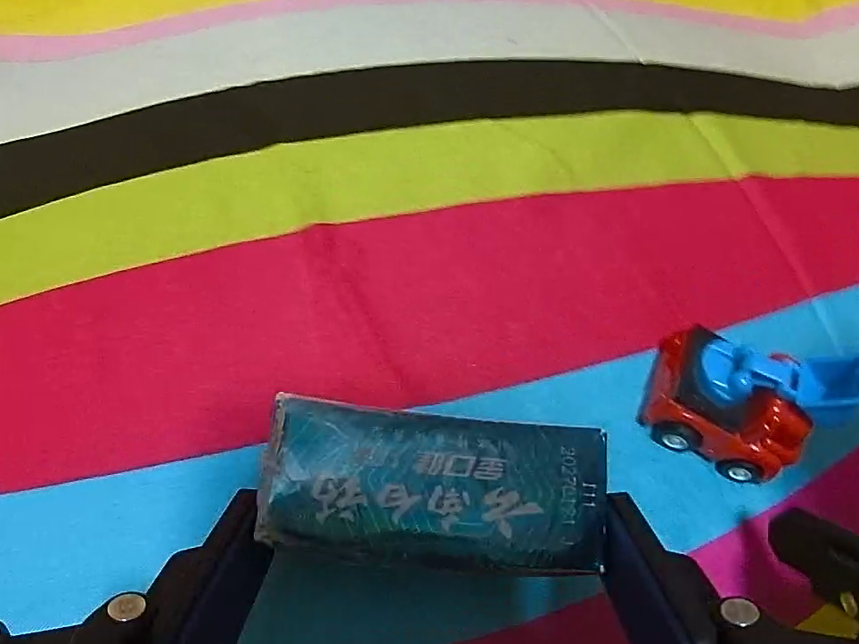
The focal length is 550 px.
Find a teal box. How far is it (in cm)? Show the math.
Position in the image: (432, 493)
Endpoints: (426, 563), (441, 415)
Size in pixels = √((441 - 426)² + (563 - 415)²) = 149 px
True size ≈ 2.9 cm
Distance from the camera = focal length × true size / size in pixels = 550 × 2.9 / 149 = 10.7 cm
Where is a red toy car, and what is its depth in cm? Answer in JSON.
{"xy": [726, 418], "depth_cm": 13.7}
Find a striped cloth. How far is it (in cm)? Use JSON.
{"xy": [352, 110], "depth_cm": 20.0}
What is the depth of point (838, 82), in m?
0.30
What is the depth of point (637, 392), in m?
0.16
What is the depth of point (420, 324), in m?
0.16
